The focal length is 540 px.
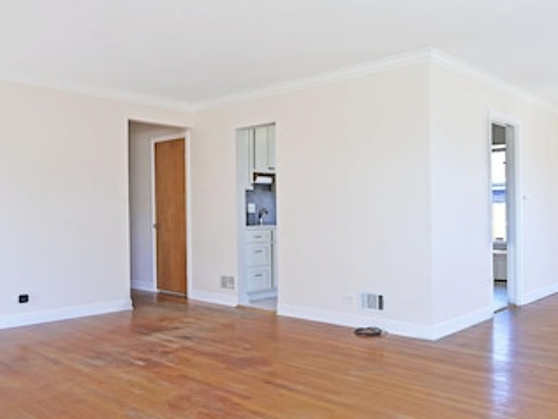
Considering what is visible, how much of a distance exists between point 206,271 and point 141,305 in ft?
3.04

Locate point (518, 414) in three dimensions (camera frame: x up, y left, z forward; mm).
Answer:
(-1191, -1390, 3011)

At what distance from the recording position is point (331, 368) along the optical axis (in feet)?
13.1

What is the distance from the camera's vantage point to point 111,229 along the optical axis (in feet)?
21.2

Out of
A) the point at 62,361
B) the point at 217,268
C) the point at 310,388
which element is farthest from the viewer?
the point at 217,268

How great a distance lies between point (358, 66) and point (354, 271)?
6.69 feet

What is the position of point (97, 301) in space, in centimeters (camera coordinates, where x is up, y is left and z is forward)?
(-109, 211, 631)

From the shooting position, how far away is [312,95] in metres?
5.83

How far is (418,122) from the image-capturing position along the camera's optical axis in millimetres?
4911

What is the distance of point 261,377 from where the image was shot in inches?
150

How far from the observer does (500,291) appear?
768 cm

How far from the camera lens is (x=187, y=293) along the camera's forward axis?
7.44 meters

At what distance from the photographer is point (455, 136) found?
5.18 m

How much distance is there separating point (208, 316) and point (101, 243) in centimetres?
153

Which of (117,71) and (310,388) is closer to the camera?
(310,388)

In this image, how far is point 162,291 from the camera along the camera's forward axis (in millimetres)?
7961

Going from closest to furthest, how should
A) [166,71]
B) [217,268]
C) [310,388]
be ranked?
1. [310,388]
2. [166,71]
3. [217,268]

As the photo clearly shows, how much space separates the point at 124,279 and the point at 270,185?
2.41m

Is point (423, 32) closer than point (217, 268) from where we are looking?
Yes

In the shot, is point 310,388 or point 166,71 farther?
point 166,71

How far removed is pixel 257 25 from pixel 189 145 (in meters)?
3.38

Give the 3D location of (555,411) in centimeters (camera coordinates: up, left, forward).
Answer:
(-119, -163, 305)

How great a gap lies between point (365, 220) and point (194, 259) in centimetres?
288
